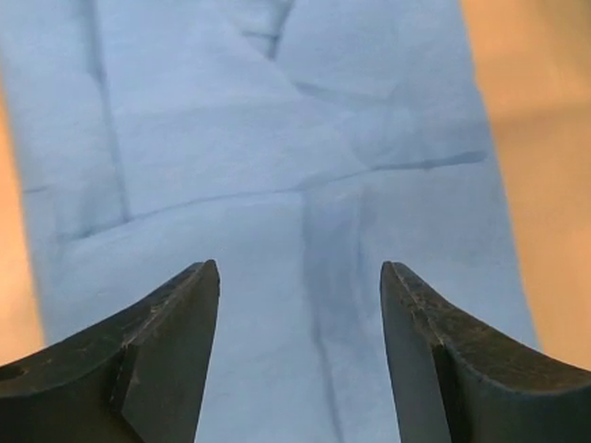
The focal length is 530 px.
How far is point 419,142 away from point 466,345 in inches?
9.59

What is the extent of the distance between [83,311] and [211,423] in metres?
0.081

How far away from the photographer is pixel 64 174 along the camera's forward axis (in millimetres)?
249

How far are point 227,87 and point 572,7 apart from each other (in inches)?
10.43

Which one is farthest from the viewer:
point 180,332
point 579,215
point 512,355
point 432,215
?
point 579,215

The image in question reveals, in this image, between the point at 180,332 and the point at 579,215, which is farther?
the point at 579,215

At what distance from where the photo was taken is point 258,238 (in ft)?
0.891

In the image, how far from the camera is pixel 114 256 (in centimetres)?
25.2

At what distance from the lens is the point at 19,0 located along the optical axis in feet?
0.825

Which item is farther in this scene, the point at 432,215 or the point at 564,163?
the point at 564,163

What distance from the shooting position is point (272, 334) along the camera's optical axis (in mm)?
270

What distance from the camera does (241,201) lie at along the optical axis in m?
0.270

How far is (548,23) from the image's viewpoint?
359mm

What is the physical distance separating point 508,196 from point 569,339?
0.332ft

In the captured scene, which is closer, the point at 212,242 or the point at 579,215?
the point at 212,242

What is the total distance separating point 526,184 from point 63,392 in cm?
33.0

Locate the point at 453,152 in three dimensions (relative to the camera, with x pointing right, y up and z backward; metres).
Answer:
(0.096, 0.042, -0.319)

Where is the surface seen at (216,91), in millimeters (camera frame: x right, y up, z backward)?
(-40, 66, -272)

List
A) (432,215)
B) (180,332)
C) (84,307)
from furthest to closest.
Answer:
(432,215) → (84,307) → (180,332)

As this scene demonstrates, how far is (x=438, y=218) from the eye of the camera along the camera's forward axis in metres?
0.307

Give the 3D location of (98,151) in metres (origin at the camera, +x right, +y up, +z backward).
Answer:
(-0.093, 0.033, -0.253)

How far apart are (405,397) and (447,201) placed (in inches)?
8.31

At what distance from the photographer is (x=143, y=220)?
25.5 centimetres
